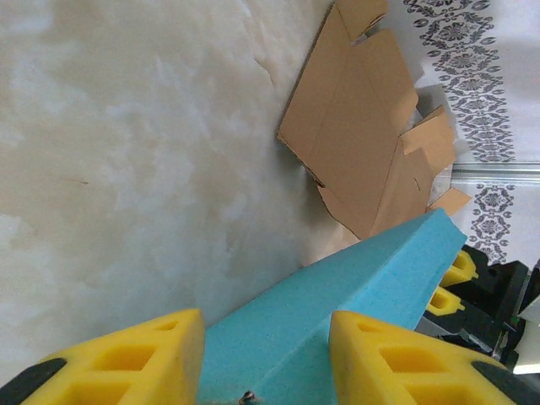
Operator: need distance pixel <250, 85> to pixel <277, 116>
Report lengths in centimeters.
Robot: 3.5 cm.
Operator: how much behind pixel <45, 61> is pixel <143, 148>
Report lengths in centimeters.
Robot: 3.7 cm.
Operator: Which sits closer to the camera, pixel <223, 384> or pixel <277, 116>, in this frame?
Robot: Pixel <223, 384>.
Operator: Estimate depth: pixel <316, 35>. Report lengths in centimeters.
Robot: 28.7 cm.
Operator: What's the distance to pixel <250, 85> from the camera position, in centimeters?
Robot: 23.2 cm.
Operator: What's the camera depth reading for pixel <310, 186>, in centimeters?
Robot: 29.8 cm.
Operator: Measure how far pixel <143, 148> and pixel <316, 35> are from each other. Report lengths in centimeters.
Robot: 19.5 cm.
